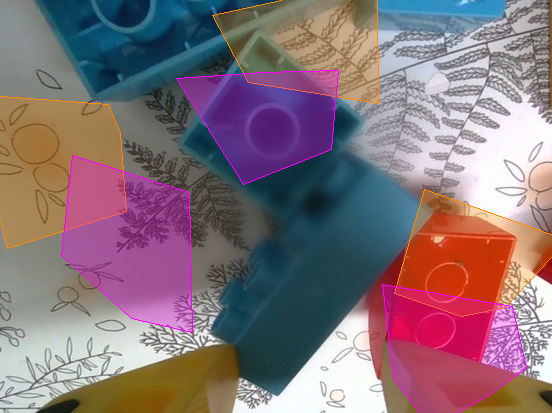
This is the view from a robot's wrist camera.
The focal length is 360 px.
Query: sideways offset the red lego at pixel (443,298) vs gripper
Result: Right: 39 millimeters.
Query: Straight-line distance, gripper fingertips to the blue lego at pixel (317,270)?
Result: 25 millimeters.
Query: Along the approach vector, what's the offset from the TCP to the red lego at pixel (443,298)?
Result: 15 millimeters.
